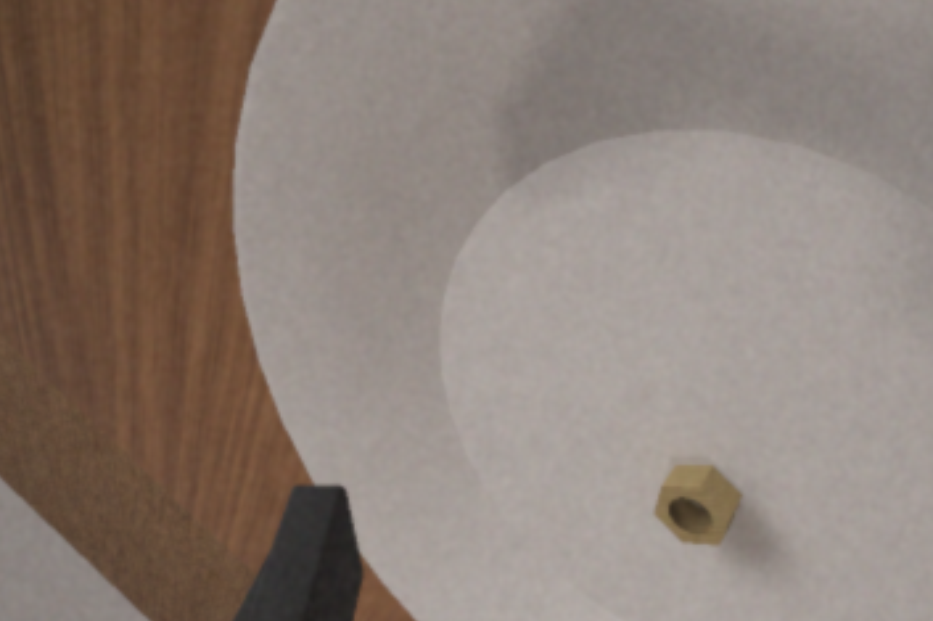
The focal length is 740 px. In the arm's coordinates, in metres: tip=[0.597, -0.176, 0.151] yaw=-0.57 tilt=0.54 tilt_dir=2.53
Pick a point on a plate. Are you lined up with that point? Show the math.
Plate: at (836, 278)
Where the gripper would land: (824, 347)
Gap right in the picture: about -0.001 m
Gap up in the picture: about 0.013 m
Picture right, in the arm's axes = (cos(yaw), sin(yaw)) = (cos(-0.57), sin(-0.57)) = (0.842, -0.540)
Picture up, in the arm's axes = (-sin(yaw), cos(yaw)) = (0.540, 0.842)
Move = gap right * picture right + gap up * picture up = -0.001 * (0.842, -0.540) + 0.013 * (0.540, 0.842) = (0.006, 0.011) m
Target = tip + move = (0.597, -0.176) + (0.006, 0.011) = (0.603, -0.165) m
Distance to move = sqrt(0.006^2 + 0.011^2) = 0.013 m
Lined up (within 0.02 m)? 0.013 < 0.02, so yes
